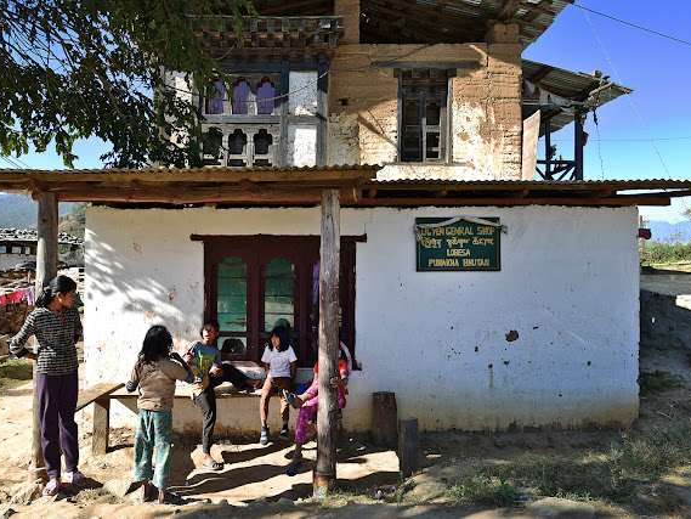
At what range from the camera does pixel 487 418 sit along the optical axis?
606 cm

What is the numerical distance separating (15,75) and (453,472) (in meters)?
7.00

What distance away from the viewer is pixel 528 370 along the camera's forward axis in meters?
6.06

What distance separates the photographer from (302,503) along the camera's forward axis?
13.2ft

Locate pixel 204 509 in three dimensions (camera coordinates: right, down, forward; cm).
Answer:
(-118, 209, 386)

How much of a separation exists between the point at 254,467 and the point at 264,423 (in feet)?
1.78

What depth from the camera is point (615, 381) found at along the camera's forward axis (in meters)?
6.10

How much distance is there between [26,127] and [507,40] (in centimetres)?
857

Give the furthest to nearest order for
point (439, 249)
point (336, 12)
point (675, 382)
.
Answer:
point (336, 12) > point (675, 382) > point (439, 249)

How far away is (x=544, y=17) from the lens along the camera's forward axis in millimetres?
8963

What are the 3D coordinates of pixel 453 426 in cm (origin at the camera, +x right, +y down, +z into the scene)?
(141, 217, 606)

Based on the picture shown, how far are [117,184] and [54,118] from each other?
119 inches

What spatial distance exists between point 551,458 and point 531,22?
26.3ft

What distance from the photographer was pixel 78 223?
68360 millimetres

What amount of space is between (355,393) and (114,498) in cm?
288

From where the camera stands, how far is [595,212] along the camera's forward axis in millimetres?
6166

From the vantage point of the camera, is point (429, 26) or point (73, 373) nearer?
point (73, 373)

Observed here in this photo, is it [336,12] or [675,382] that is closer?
[675,382]

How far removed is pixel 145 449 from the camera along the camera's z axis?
14.0ft

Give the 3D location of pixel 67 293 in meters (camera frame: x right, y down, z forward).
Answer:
(-2.60, 0.32, 4.29)

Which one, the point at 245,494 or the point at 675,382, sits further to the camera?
the point at 675,382

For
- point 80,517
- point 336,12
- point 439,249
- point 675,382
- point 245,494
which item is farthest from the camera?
point 336,12

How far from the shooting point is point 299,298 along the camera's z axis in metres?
6.15
